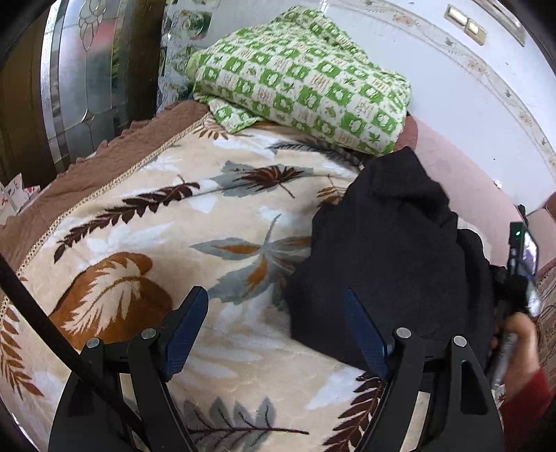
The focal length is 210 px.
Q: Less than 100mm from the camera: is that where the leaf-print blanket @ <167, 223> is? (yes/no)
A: no
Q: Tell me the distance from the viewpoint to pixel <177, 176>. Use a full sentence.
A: Along the camera's viewing axis, pixel <177, 176> is 309mm out.
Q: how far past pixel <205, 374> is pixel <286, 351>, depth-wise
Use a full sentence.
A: The range offset of pixel <286, 351> beyond pixel <205, 374> is 37mm.
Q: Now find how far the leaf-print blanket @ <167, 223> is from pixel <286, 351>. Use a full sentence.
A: Taking depth into account, pixel <286, 351> and the leaf-print blanket @ <167, 223> are 202mm apart.
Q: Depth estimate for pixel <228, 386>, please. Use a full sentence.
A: The picture puts pixel <228, 386> at a depth of 143mm.
